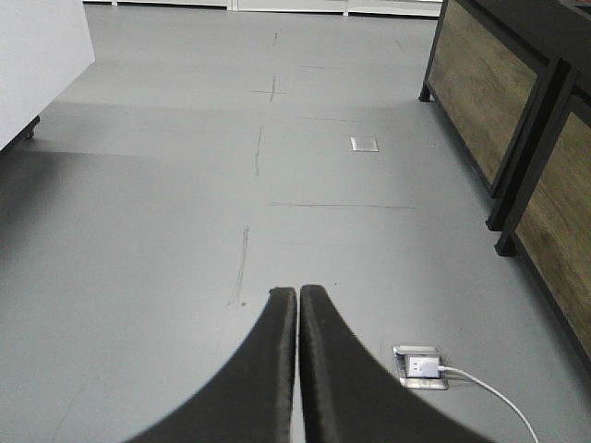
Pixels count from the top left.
How far off is the spot at pixel [440, 160] from whoever took this picture? No need to be exact. Don't use digits. Answer: seven feet
Report the depth value at the spot at pixel [512, 26]. No need to be exact. Don't use digits. Answer: five feet
Guess how far the spot at pixel [553, 197] is from the lens. No need to be exact. Don't use digits. Answer: four feet
